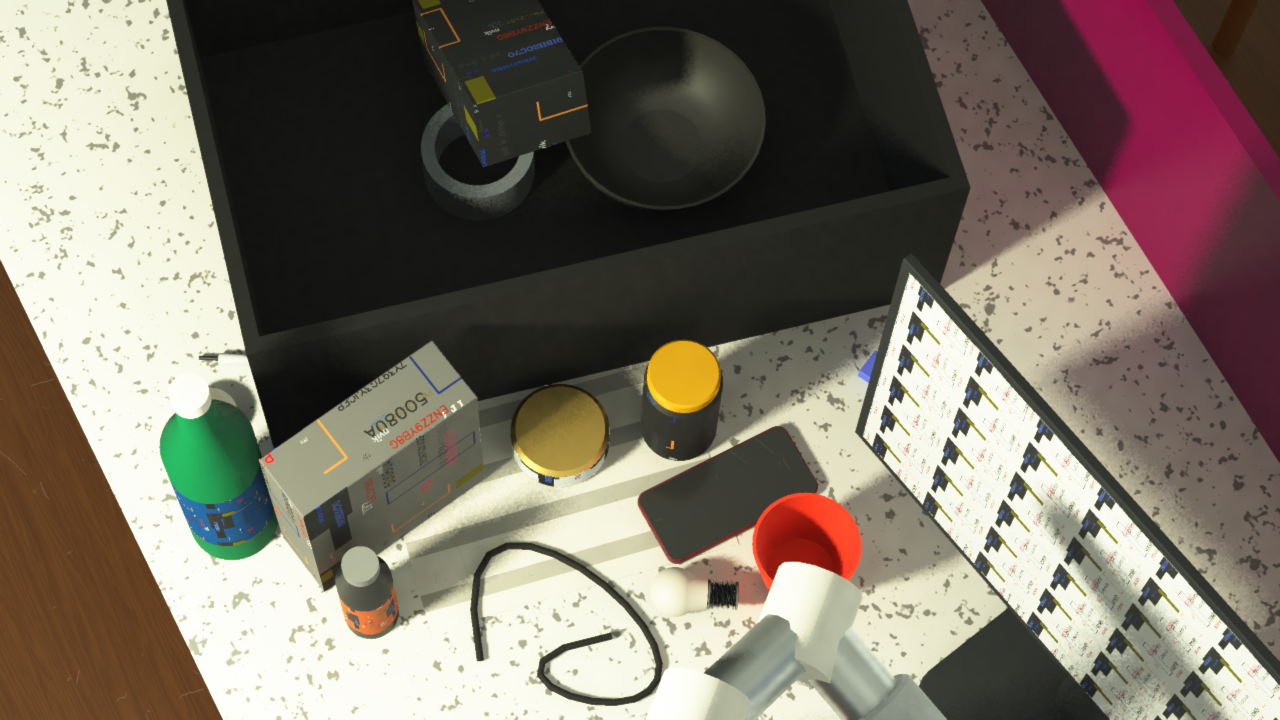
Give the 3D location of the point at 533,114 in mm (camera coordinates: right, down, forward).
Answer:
(-91, -210, 2361)

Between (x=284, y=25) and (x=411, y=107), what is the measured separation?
0.449 feet

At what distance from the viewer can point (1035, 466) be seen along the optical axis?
6.488 ft

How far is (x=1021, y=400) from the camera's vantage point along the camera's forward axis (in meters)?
1.922

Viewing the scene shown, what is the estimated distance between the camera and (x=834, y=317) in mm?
2438

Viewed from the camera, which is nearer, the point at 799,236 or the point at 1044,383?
the point at 799,236

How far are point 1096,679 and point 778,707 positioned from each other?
0.290m

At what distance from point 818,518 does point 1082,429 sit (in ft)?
0.853

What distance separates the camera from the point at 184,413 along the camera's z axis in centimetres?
207.8

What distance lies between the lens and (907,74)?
231.3 cm

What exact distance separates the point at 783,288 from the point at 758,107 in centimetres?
19.5

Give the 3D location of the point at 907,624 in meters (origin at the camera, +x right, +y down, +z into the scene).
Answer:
(0.227, 0.224, 2.336)

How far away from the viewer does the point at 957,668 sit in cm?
231.2

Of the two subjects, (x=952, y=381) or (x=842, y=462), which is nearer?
(x=952, y=381)

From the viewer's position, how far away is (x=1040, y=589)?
213.0cm

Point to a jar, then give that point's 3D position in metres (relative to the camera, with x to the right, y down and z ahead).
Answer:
[681, 400], at (0.034, 0.033, 2.266)

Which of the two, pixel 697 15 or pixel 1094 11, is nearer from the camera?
pixel 1094 11

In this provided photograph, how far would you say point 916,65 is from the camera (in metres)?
2.285
